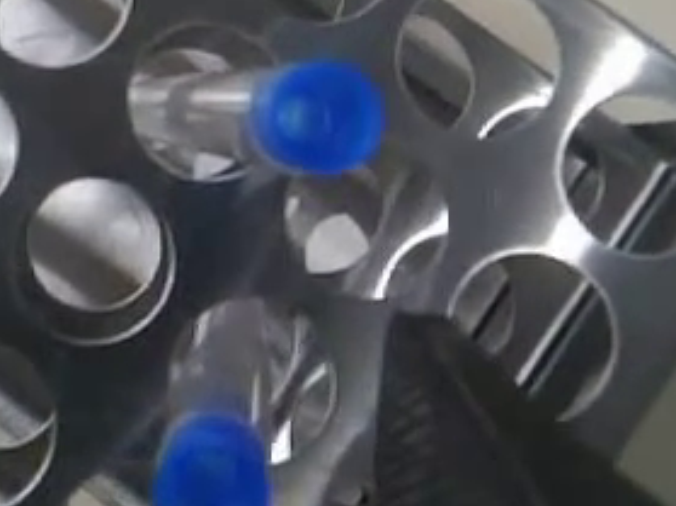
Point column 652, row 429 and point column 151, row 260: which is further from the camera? Point column 652, row 429
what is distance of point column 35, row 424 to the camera 6.3 inches
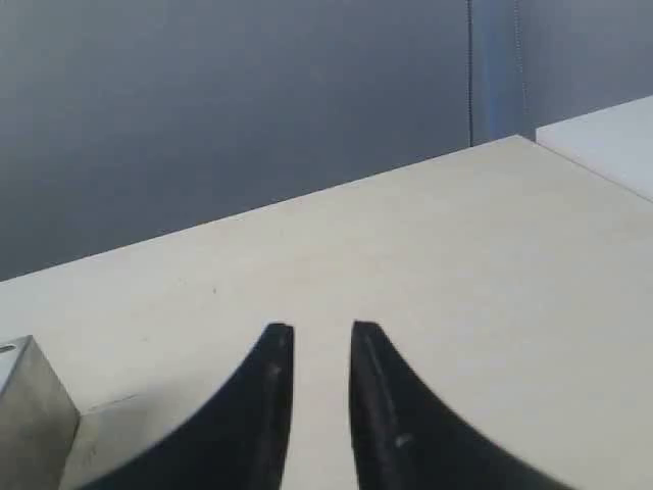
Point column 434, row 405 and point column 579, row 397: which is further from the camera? Point column 579, row 397
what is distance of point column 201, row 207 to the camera 36.9 inches
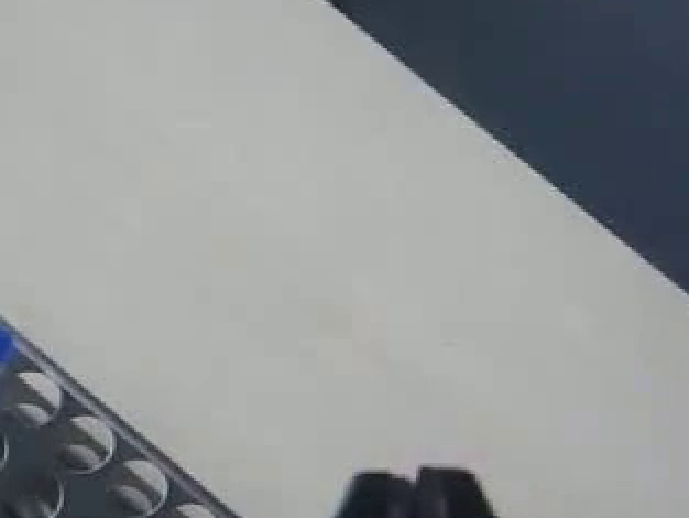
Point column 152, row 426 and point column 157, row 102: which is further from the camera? Point column 157, row 102
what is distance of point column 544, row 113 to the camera 40.6 inches
